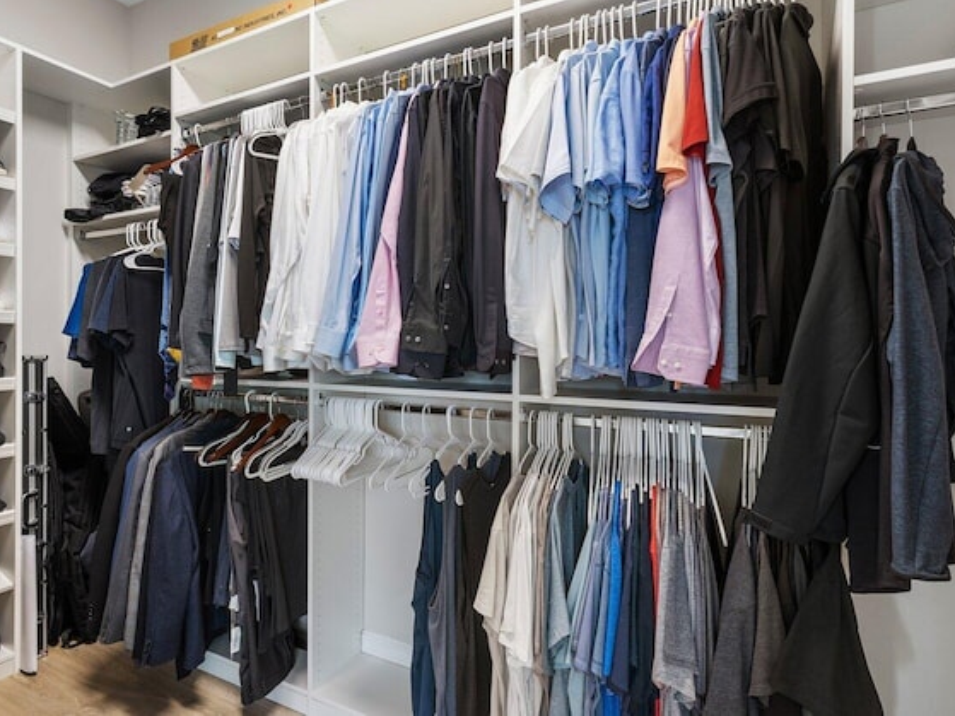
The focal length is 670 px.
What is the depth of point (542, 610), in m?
1.375
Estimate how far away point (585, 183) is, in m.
1.287
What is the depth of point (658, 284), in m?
1.241
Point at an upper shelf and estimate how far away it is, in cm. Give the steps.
Pixel: (128, 154)
Edge pixels: (76, 163), (169, 146)
Size in the image = sqrt((169 - 76)^2 + (163 - 146)^2) = 95 px
Real size: about 34.0 cm
Depth = focal length * real size / size in the image = 670 * 34.0 / 95 = 239.8 cm
